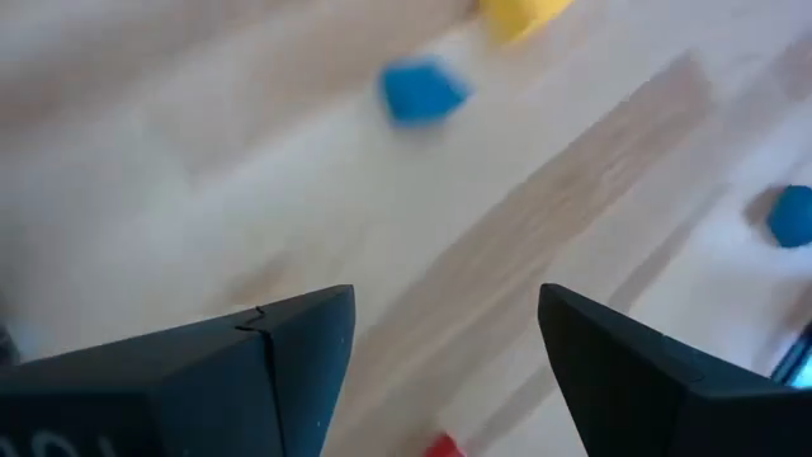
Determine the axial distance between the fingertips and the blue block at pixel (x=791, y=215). 186 millimeters
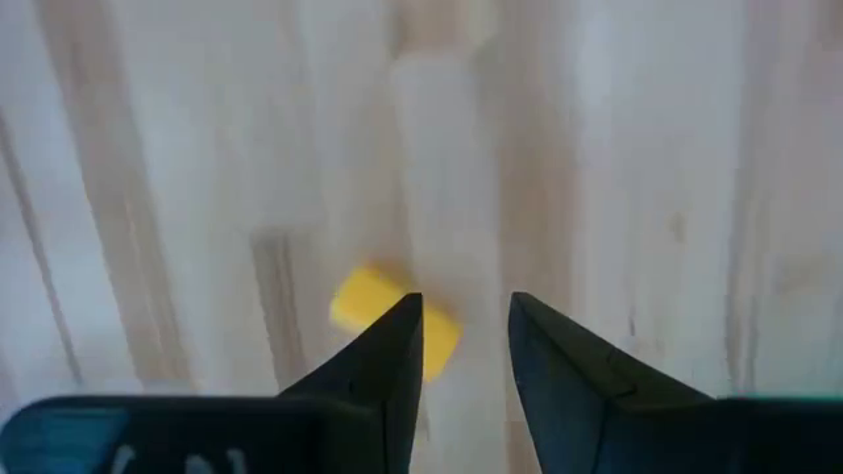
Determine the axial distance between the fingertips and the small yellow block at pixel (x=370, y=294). 97 millimeters
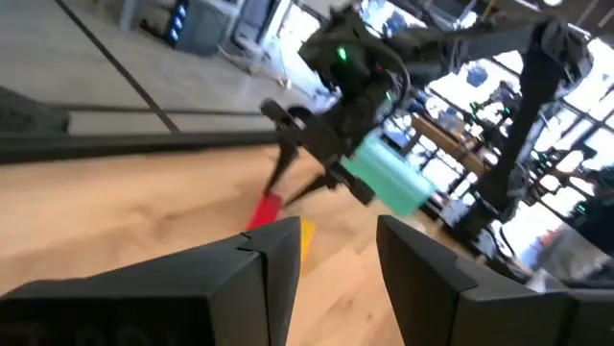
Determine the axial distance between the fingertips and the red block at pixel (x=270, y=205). 256 millimeters
